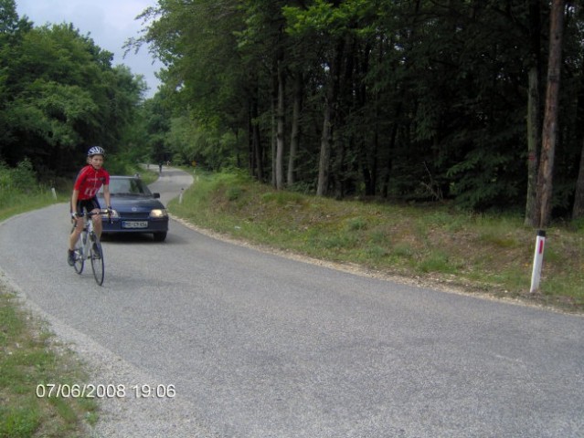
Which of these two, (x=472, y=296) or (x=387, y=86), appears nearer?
(x=472, y=296)

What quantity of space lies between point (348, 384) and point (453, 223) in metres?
8.17

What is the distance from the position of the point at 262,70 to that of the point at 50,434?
815 inches

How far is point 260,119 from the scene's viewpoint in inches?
942

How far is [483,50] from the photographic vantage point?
13820mm

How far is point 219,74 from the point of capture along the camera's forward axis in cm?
2178

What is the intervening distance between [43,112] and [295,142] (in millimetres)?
23273

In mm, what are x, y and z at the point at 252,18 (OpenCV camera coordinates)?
(-1213, -6193, 15742)

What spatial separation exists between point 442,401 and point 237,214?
15318mm

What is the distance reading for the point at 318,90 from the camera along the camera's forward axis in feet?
71.4

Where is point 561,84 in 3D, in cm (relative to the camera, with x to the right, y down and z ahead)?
(689, -345, 1303)

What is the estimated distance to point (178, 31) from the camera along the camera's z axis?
19.0 m

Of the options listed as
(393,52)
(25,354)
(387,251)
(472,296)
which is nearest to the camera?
(25,354)

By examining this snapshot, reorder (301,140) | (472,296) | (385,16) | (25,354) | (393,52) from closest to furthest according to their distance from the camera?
(25,354), (472,296), (385,16), (393,52), (301,140)

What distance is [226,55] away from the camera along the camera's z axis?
1988cm

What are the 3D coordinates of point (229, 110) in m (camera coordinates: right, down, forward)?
(-3.50, -6.10, 28.72)

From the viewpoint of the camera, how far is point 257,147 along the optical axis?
28297 mm

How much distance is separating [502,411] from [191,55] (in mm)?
18953

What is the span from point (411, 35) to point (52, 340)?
14.0 metres

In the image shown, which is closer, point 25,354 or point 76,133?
point 25,354

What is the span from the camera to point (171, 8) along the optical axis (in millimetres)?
18938

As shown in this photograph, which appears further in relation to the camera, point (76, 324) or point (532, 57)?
point (532, 57)

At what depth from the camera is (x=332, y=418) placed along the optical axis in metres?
3.61
